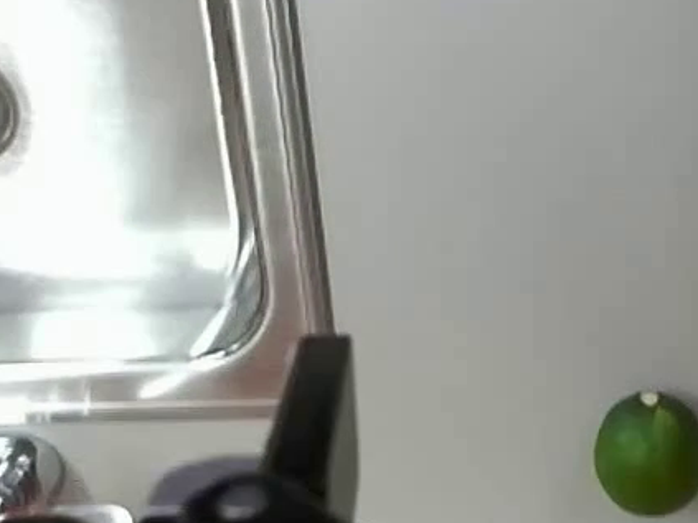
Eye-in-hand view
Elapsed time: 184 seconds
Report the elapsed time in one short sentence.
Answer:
The elapsed time is 184 seconds.
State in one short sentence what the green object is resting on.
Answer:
The green object is resting on the pale countertop.
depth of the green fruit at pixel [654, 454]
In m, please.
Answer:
0.601m
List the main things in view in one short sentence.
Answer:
A metal sink, a round green fruit, a pale countertop, part of a shiny metal fixture and a dark gripper are in view.
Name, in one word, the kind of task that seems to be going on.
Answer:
Manipulation
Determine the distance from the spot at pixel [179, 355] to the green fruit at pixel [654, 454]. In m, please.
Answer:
0.264m
